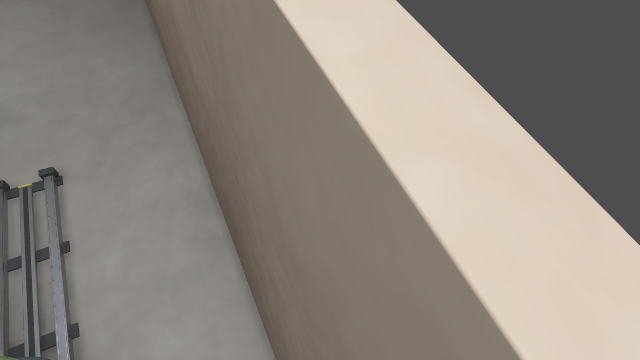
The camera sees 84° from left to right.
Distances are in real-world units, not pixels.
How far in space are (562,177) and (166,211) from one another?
6.421ft

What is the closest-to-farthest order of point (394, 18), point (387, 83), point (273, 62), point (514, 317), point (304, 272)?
1. point (514, 317)
2. point (387, 83)
3. point (394, 18)
4. point (273, 62)
5. point (304, 272)

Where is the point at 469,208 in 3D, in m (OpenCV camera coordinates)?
(0.056, 0.011, 0.133)

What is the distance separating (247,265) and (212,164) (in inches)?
15.34

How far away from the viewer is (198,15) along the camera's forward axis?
48.1cm

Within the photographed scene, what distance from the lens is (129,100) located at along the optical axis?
2285 mm

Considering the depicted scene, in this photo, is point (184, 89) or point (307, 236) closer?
point (307, 236)

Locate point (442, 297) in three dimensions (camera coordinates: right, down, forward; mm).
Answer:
(46, 45, 135)

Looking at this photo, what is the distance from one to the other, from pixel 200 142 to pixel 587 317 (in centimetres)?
170.0

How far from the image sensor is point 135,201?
1.888 m

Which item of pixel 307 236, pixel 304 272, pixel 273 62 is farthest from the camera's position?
pixel 304 272

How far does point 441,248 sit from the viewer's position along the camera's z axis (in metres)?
0.126

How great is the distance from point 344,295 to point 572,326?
0.162 meters

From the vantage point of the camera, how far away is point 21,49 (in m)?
2.454

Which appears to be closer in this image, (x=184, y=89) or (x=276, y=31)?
(x=276, y=31)

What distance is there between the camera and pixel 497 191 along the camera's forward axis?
13.9 centimetres

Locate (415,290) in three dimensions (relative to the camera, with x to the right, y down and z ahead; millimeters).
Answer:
(41, 48, 154)

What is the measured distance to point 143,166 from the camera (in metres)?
2.016

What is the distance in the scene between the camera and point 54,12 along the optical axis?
2.714 m

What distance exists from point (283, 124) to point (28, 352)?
1.800 metres

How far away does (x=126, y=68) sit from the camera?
244.7 centimetres

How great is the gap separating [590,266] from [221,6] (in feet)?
1.109

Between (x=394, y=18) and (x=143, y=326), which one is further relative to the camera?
(x=143, y=326)
